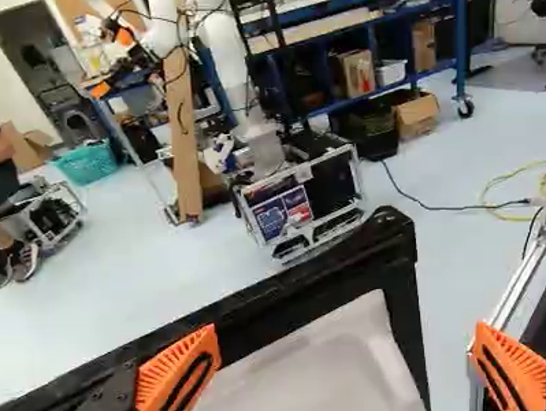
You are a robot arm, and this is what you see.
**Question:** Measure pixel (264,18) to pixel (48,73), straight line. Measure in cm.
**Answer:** 591.3cm

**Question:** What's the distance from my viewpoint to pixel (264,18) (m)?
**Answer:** 2.004m

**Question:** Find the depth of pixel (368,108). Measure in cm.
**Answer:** 242.9cm

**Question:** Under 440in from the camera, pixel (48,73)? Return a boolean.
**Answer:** True

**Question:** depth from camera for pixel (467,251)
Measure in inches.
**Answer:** 49.1in

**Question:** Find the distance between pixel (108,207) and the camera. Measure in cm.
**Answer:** 331.4cm

